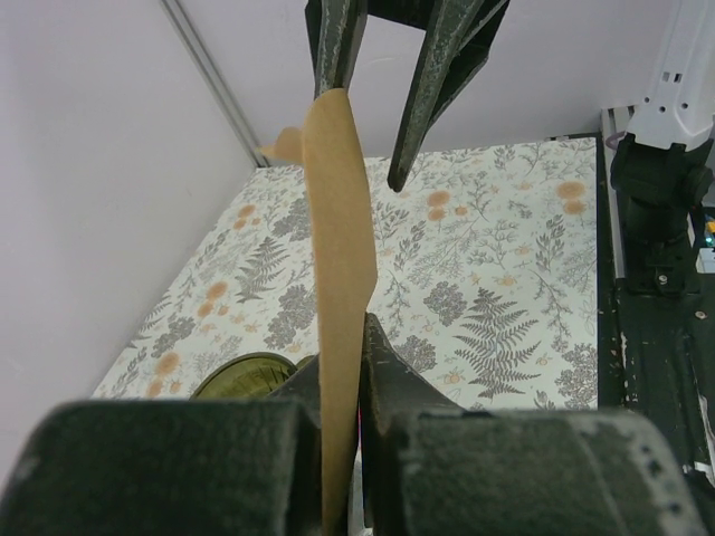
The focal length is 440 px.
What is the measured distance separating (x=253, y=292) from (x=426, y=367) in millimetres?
336

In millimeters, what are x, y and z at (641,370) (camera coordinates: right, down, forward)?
(286, 104, 447)

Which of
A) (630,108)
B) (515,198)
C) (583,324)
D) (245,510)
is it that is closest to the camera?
(245,510)

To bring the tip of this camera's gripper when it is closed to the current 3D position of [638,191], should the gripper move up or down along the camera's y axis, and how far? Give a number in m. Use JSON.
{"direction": "up", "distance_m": 0.106}

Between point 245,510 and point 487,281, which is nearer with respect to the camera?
point 245,510

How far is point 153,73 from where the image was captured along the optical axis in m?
0.793

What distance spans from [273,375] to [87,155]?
1.844 ft

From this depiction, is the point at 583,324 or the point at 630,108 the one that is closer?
the point at 583,324

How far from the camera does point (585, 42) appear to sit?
0.686 meters

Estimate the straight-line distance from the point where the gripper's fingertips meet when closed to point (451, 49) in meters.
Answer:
0.090

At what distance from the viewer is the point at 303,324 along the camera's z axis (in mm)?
644

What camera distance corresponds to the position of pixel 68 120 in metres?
0.659

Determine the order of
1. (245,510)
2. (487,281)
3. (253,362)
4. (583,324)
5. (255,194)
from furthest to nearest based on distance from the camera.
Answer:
(255,194) → (487,281) → (583,324) → (253,362) → (245,510)

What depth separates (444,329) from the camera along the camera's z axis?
1.833ft

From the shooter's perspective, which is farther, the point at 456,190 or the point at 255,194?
the point at 255,194

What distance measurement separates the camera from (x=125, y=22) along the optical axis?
0.741 metres

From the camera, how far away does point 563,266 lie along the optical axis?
566 mm

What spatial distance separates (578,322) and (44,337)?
72.7 cm

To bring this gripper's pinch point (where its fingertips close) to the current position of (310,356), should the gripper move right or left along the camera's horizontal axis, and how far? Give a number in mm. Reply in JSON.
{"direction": "left", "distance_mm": 72}

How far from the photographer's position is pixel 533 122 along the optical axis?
0.801 meters

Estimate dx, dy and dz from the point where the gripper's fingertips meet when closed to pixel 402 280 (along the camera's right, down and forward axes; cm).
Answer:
(5.8, -0.3, 48.9)

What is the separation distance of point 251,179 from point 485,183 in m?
0.533

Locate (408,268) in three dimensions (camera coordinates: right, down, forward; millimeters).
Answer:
(65, -1, 651)

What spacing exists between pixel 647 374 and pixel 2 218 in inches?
31.78

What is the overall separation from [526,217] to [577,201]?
74 millimetres

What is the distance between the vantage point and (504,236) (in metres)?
0.635

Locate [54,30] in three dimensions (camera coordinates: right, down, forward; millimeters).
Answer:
(-457, -352, 639)
